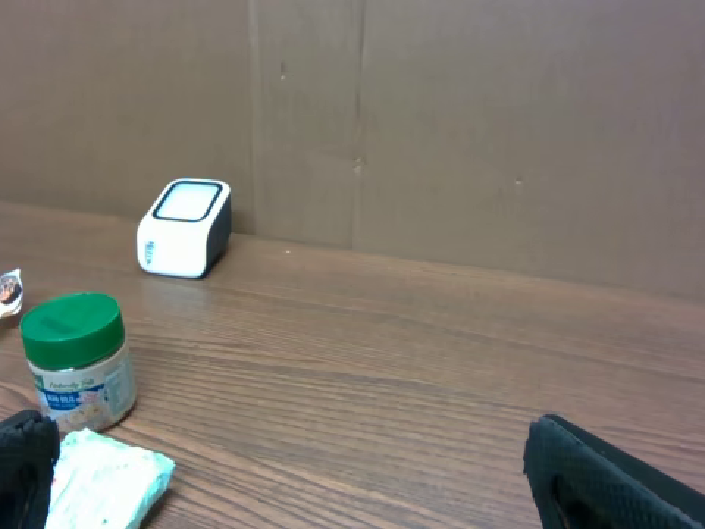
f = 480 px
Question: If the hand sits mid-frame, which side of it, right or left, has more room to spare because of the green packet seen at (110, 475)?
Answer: Right.

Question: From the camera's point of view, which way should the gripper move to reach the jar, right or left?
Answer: Left.

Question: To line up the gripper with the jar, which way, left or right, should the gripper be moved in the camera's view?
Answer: Left.

